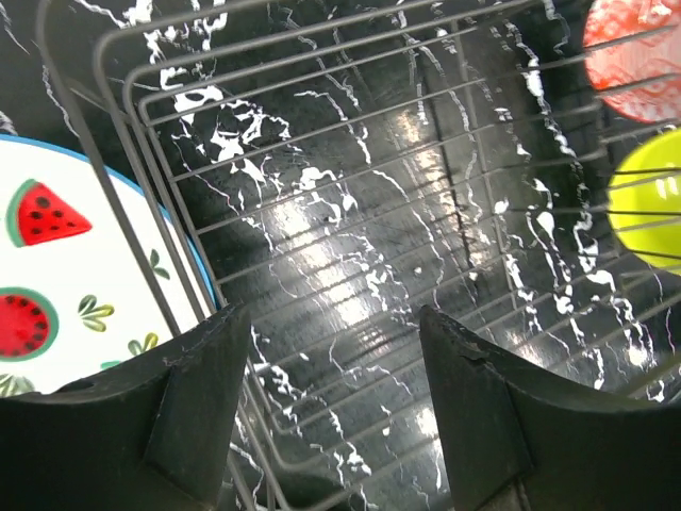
left or right from the jaws to the plate at <79, 309>: Left.
end effector approach distance the patterned bowl at <651, 55>: 21 centimetres.
end effector approach distance the plate at <79, 309>: 4 centimetres.
lateral gap from the fingertips to the patterned bowl at <651, 55>: Right 21 centimetres.
